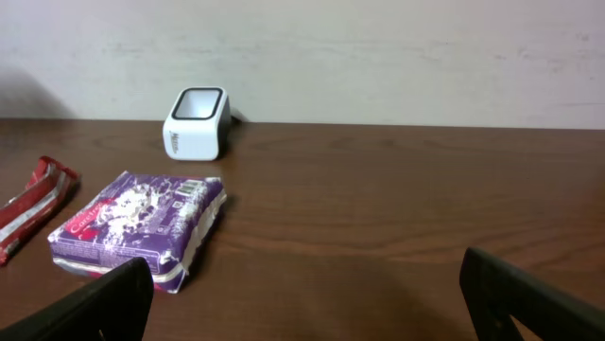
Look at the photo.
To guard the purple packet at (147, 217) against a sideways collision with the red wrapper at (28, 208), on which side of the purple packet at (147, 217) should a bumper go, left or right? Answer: left
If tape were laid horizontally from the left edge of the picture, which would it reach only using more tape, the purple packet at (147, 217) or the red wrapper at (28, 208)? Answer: the purple packet
